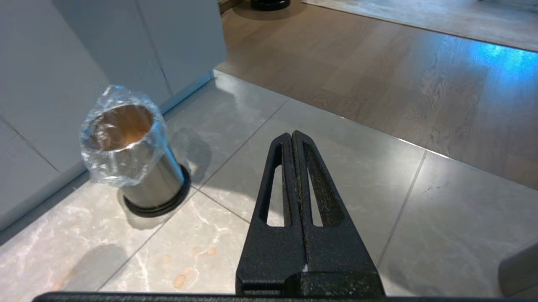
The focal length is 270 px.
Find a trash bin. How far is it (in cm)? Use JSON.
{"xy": [130, 163], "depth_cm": 67.6}
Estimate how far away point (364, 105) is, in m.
1.168
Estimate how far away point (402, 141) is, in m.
1.018
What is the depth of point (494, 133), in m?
1.039
